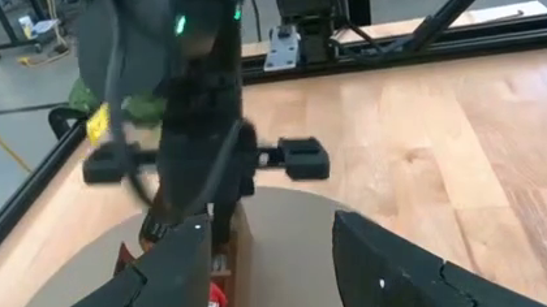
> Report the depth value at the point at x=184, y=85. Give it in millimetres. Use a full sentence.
Looking through the camera, the point at x=184, y=85 is about 276 millimetres away.
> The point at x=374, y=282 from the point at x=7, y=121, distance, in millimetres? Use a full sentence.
In the real scene, the point at x=374, y=282 and the point at x=7, y=121 are separated by 3163 millimetres, point to point.
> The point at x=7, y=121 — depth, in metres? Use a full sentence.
The camera sees the point at x=7, y=121 at a depth of 2.661 metres.
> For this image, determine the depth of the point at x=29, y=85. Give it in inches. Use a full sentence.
From where the picture was taken, the point at x=29, y=85 is about 123.4 inches away.
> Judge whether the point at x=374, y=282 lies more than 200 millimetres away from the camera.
no
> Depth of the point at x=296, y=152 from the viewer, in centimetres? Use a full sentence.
The camera sees the point at x=296, y=152 at a depth of 31.1 centimetres.
